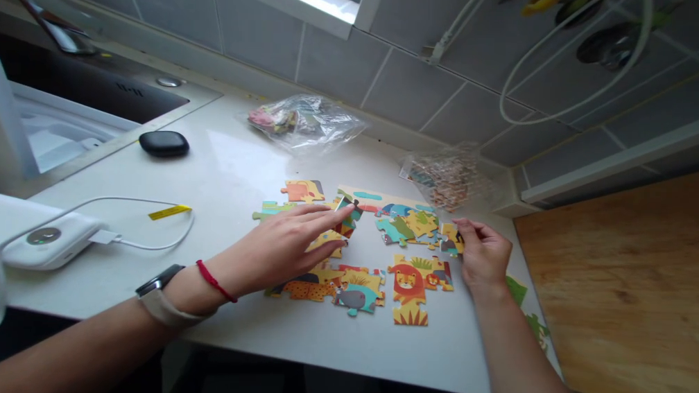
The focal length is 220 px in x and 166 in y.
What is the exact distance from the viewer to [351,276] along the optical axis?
0.970 feet

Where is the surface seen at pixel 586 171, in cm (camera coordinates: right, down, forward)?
(40.6, -5.6, 35.7)

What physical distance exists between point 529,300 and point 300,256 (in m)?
0.426

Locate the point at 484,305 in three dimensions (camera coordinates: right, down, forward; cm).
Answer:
(18.3, 19.6, 28.6)

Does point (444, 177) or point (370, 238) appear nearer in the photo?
point (370, 238)

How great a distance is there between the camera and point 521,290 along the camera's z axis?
1.232 feet

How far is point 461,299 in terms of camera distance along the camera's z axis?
1.075 feet

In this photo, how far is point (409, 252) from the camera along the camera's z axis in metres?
0.353

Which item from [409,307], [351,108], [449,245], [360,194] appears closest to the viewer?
[409,307]

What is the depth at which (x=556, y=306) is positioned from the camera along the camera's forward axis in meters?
0.353

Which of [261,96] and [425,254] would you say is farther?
[261,96]

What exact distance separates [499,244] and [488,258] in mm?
36

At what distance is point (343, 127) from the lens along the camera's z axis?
38.8 centimetres

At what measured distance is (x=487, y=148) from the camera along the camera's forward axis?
53.4cm

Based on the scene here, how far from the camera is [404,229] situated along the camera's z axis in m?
0.373

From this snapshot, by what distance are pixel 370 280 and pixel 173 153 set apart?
0.376 meters

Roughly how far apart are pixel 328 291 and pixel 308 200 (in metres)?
0.177

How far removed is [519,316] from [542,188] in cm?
31.7

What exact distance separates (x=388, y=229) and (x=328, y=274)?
0.136m

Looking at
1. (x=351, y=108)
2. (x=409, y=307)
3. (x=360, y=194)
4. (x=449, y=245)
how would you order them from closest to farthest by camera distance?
(x=409, y=307), (x=449, y=245), (x=360, y=194), (x=351, y=108)

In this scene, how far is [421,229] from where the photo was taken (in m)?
0.388

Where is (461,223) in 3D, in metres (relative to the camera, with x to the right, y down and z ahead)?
(0.172, 0.055, 0.328)

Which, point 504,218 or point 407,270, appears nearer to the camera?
point 407,270
